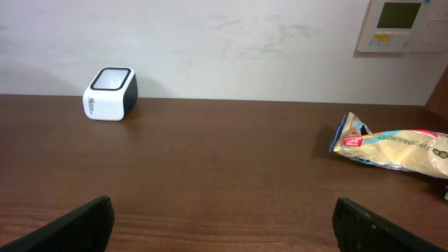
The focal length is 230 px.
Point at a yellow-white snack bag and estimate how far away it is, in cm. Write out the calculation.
Pixel: (395, 148)
Edges: (387, 167), (395, 130)
Span in pixels = √((395 - 387)² + (167 - 130)²) = 38 px
Actual span ≈ 6.3 cm
Distance = focal length × actual span / span in pixels = 230 × 6.3 / 38 = 38.1 cm
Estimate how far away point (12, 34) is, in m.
0.56
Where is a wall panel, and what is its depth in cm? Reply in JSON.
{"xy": [399, 25], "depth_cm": 52.9}
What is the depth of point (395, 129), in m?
0.51
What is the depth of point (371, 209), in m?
0.31
